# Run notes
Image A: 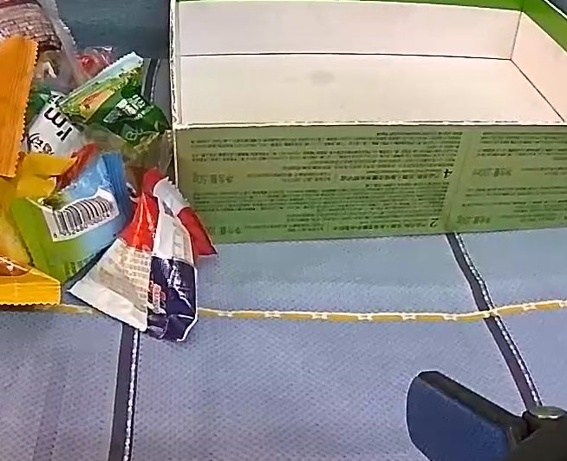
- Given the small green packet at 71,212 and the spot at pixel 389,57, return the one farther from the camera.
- The spot at pixel 389,57 is the more distant one.
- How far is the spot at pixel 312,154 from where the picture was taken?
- Estimated at 28.8 cm.
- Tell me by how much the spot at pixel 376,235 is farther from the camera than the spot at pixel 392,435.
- Looks like 9.4 cm.
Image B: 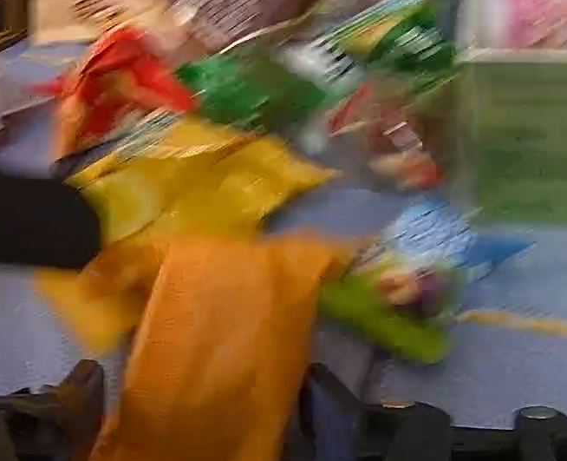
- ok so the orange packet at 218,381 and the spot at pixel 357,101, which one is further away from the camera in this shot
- Looks like the spot at pixel 357,101.
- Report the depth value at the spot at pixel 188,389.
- It's about 13.0 cm away.
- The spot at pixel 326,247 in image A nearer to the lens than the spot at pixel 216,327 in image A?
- no
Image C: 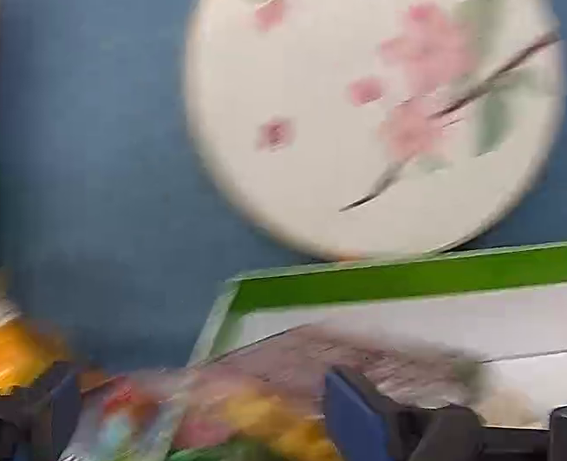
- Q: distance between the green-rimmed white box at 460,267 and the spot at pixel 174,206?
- Approximately 17.2 cm.
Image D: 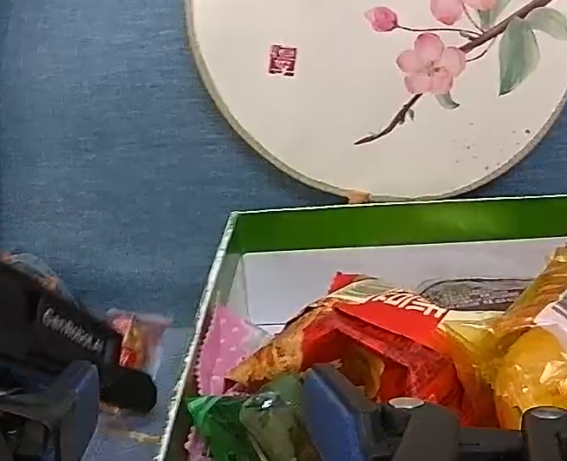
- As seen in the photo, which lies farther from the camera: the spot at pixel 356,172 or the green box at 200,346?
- The farther one is the spot at pixel 356,172.
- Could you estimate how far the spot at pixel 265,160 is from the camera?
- The spot at pixel 265,160 sits about 34.5 cm away.
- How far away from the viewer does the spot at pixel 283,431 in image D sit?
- Its depth is about 17.6 cm.
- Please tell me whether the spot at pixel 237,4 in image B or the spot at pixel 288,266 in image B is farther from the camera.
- I'd go with the spot at pixel 237,4 in image B.
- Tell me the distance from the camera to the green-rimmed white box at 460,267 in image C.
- Roughly 34.1 cm from the viewpoint.
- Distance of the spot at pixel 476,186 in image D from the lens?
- 32.2 cm.
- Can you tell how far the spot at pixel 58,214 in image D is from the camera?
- Looks like 36.4 cm.
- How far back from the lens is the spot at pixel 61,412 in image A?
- Estimated at 22.5 cm.
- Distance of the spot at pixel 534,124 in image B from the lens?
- It's about 19.7 cm away.
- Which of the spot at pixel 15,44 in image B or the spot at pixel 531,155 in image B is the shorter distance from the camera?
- The spot at pixel 531,155 in image B, it seems.
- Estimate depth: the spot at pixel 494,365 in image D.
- I'd estimate 18.8 cm.
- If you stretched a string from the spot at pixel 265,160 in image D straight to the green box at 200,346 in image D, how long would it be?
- About 14.4 cm.
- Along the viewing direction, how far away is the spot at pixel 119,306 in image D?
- About 36.9 cm.
